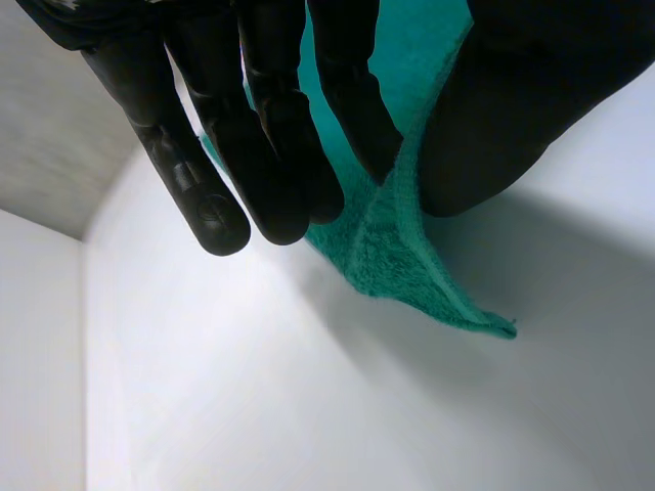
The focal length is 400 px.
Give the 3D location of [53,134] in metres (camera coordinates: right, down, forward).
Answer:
(-0.422, -0.176, 0.611)

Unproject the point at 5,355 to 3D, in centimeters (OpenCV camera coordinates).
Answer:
(-33.1, 10.9, 40.8)

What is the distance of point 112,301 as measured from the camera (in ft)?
1.536

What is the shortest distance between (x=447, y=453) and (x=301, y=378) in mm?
87

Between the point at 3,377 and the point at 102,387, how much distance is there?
0.098 m

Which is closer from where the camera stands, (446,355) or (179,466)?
(446,355)

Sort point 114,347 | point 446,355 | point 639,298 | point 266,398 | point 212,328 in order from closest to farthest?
point 639,298 → point 446,355 → point 266,398 → point 212,328 → point 114,347

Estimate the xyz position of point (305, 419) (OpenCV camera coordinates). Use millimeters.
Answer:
(-12, 86, 201)

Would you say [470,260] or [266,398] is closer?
[470,260]

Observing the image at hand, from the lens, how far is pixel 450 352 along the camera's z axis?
16.3cm

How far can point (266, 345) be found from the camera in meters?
0.244

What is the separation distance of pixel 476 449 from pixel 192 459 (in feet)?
0.603

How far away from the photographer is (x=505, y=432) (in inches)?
5.47

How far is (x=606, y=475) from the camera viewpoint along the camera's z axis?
0.384 ft

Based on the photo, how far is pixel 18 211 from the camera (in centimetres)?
63.5

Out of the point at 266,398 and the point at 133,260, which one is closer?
the point at 266,398

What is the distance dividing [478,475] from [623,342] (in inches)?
2.59

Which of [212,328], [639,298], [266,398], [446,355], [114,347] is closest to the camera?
[639,298]

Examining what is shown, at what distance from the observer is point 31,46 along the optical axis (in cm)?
55.4

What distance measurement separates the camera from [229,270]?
1.016 ft

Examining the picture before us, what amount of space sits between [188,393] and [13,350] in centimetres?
27.2

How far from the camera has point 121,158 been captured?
2.190ft

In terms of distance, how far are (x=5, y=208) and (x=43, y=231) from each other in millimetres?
62
